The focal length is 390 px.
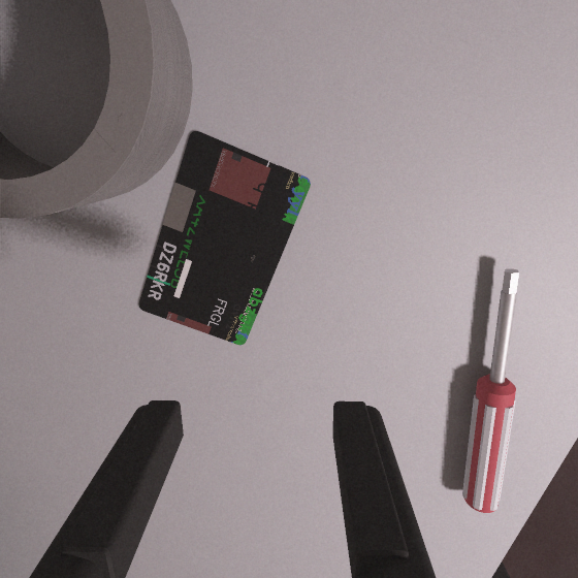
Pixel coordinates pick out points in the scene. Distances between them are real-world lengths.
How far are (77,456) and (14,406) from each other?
0.141ft

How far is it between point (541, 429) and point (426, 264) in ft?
0.386

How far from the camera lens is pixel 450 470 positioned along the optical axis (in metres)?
0.220

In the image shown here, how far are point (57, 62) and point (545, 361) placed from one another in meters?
0.257

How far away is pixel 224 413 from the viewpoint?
207 millimetres

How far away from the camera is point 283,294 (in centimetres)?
18.5

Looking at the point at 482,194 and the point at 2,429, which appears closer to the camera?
the point at 482,194

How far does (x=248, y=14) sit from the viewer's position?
14.8 cm

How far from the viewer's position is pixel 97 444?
8.42 inches

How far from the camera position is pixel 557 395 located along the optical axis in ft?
0.669

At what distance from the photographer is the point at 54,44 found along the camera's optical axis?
0.495 feet

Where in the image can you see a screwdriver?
(492,413)

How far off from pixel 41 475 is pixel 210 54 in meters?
0.235

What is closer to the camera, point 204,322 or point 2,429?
point 204,322

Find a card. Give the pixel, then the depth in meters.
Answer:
(221,238), 0.175 meters

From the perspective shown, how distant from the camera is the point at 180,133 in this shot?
6.17 inches

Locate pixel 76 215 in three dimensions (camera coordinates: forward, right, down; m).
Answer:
(0.172, -0.094, -0.033)

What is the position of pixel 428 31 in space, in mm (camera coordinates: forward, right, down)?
(150, 53, -98)
